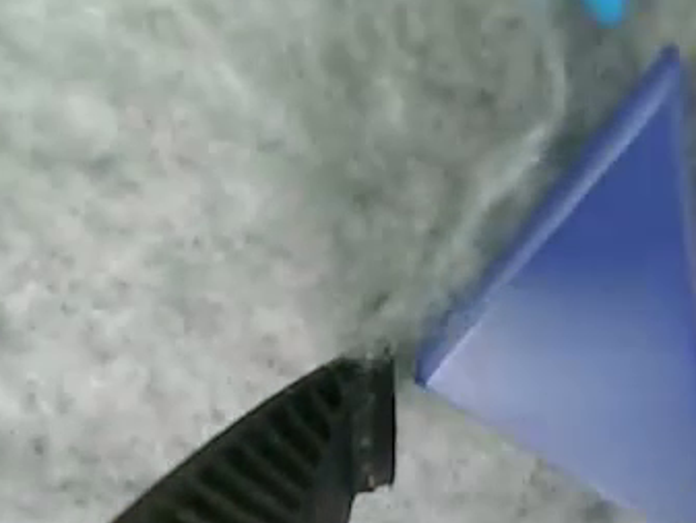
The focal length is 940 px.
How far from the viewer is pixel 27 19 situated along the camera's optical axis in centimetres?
10.2

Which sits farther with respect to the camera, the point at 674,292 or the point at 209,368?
the point at 209,368

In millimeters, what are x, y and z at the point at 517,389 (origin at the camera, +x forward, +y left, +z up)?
(114, -21, -16)

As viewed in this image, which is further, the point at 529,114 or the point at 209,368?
the point at 209,368

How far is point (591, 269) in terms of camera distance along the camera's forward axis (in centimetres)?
10.4

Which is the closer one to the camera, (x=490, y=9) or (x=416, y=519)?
(x=490, y=9)

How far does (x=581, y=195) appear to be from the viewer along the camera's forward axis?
0.326 feet

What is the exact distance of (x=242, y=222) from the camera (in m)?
0.11

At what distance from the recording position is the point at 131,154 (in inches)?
4.29

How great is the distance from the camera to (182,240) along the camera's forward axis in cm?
11.5

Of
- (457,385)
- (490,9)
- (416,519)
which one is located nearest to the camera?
(490,9)

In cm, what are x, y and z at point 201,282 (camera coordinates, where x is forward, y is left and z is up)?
(11.8, 1.8, -0.2)

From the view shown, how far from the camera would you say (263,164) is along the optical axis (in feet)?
0.35

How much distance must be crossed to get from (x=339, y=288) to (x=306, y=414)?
0.62 inches

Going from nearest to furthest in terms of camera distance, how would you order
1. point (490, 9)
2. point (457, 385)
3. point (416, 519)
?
1. point (490, 9)
2. point (457, 385)
3. point (416, 519)

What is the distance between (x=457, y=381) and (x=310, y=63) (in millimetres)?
42

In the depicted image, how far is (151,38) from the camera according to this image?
10.1 centimetres

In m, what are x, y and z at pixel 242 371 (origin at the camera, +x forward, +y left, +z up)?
(0.125, 0.014, -0.014)

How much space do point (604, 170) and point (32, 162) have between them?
6.5 centimetres

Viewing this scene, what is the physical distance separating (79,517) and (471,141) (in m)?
0.08

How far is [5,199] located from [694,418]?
86mm

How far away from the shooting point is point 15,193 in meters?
0.11
